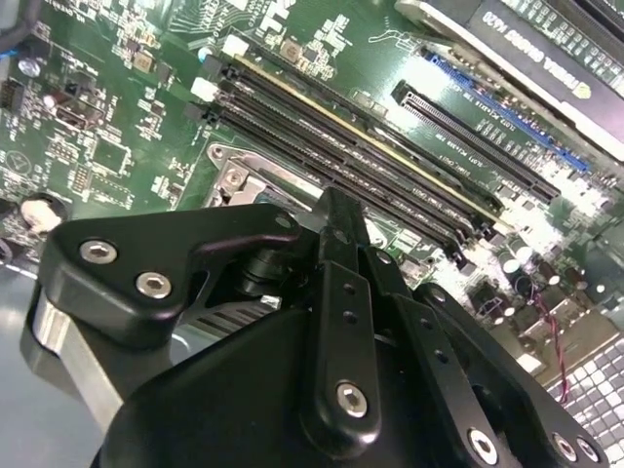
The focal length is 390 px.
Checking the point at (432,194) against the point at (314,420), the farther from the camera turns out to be the point at (432,194).
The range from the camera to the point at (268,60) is 16.1 cm.
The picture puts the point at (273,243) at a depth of 10.7 cm.
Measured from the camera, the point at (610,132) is 10.6 cm away.
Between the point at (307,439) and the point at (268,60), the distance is 14.5 cm.
